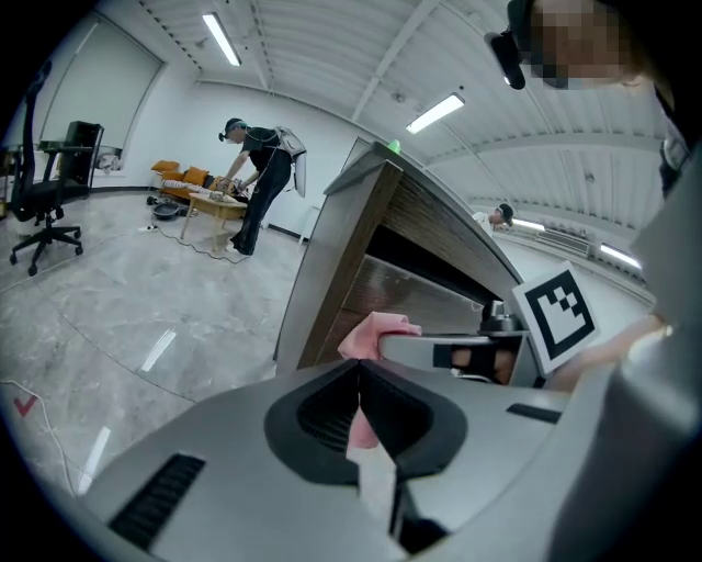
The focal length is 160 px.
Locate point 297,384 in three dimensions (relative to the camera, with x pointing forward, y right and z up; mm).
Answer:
(71, -27, -51)

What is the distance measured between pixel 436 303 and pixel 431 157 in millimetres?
4331

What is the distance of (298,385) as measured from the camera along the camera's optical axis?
0.070 metres

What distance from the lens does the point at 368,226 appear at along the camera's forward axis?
0.463 feet

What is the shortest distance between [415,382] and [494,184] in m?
4.460

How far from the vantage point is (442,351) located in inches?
4.73

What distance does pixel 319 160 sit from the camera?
116.18 inches

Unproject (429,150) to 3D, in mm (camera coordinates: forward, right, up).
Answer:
(2850, 1636, 2792)

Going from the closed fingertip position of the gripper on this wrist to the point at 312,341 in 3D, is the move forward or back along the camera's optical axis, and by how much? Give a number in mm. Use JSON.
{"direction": "forward", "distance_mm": 66}

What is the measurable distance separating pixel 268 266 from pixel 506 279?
1.790 meters

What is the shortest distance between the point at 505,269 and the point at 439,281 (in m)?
0.164

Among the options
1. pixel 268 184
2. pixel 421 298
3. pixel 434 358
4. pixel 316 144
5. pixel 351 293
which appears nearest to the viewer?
pixel 434 358

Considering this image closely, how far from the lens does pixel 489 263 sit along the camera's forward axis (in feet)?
0.696

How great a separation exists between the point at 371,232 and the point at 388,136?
4.136 meters

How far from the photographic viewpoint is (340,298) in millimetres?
162

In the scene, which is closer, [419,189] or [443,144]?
[419,189]

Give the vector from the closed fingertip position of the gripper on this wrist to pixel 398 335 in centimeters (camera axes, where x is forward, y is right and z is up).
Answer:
(4.5, 3.6, -0.1)

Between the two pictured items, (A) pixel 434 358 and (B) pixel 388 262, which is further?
(B) pixel 388 262

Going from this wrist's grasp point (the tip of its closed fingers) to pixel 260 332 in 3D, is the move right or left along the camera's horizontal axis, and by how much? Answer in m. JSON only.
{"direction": "left", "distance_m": 0.515}

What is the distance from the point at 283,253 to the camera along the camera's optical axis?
7.117 ft

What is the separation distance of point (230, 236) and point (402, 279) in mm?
2378

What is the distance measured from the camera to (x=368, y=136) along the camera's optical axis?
2.966 meters

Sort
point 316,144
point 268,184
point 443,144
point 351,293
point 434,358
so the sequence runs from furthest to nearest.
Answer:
point 316,144 → point 443,144 → point 268,184 → point 351,293 → point 434,358

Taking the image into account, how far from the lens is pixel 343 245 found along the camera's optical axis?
15.0cm

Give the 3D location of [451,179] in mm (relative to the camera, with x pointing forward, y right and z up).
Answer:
(3410, 2443, 2521)

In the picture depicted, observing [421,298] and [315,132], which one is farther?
[315,132]

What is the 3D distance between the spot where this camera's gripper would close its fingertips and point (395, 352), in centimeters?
5.5
